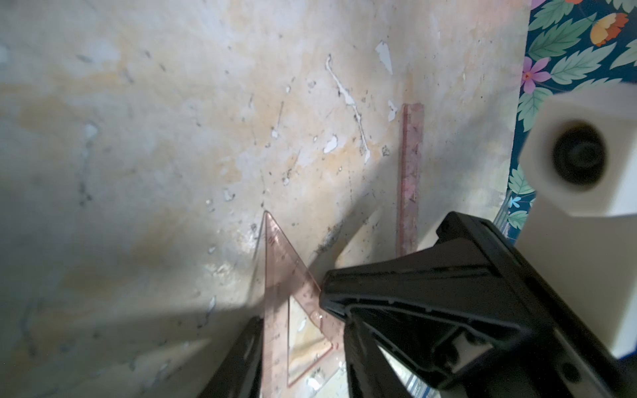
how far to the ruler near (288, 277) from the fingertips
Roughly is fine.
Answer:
2 centimeters.
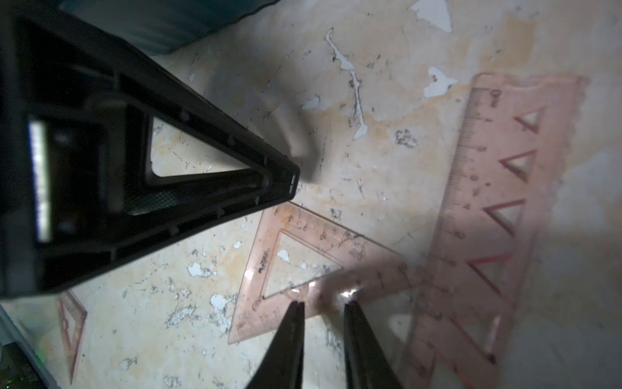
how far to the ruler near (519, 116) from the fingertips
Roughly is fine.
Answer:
10 centimeters.
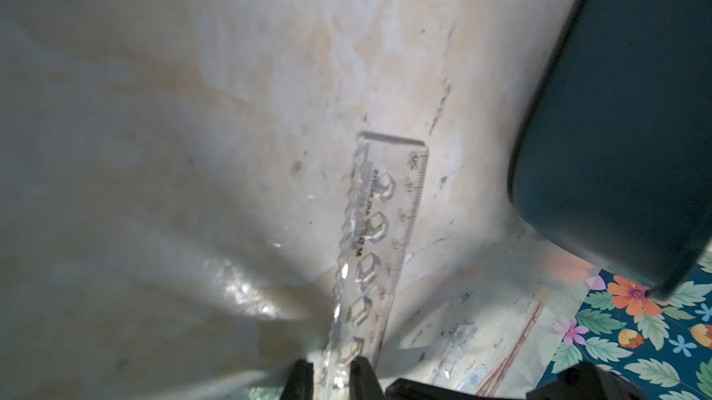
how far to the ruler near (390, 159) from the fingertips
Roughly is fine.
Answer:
7 centimeters.
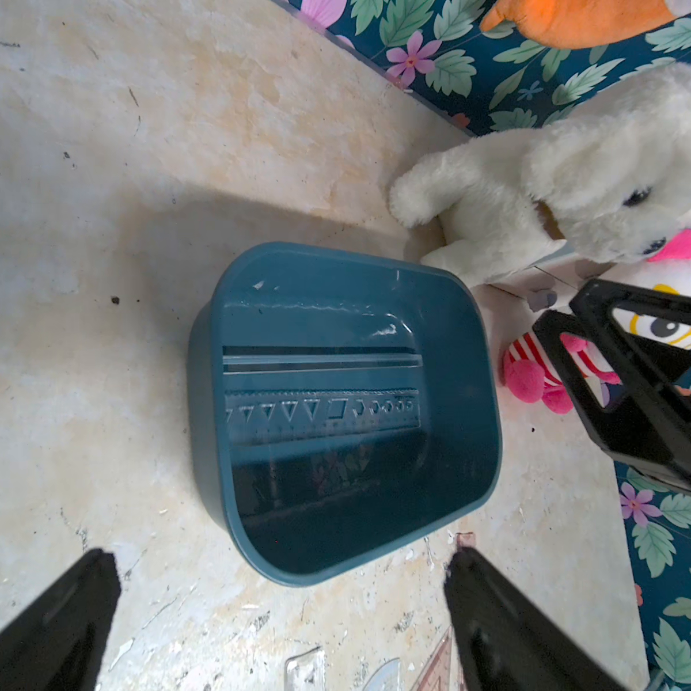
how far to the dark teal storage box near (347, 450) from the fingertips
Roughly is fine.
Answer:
21 centimeters.
